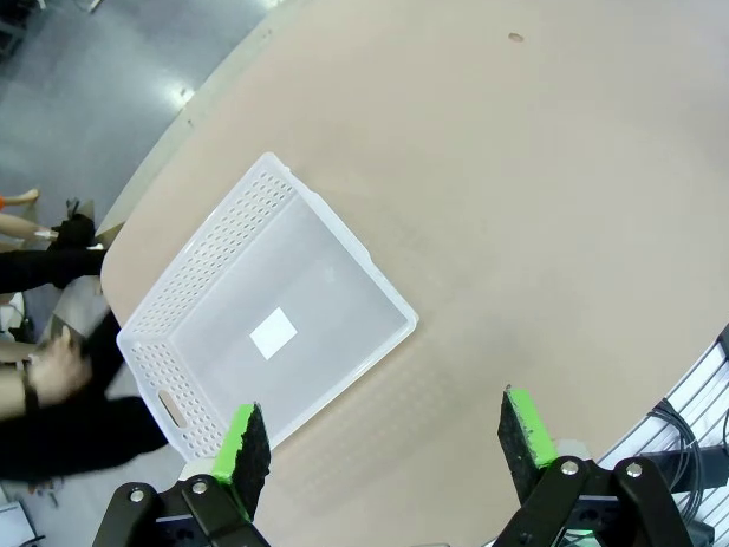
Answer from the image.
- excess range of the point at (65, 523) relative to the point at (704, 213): 151.9 centimetres.
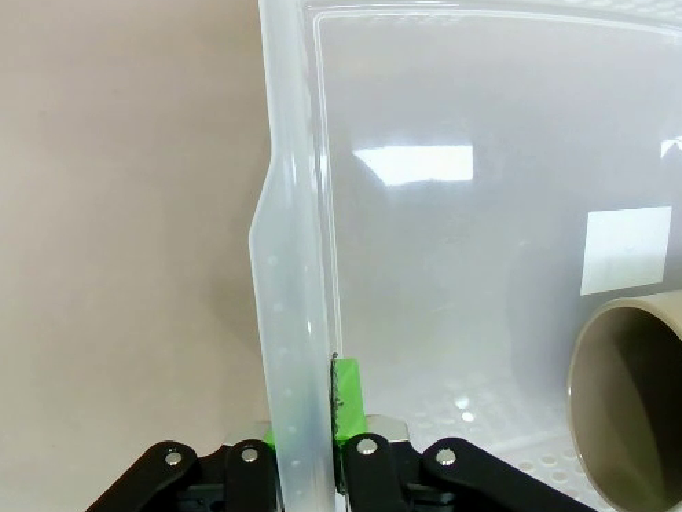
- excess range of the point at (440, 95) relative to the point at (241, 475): 7.6 centimetres.
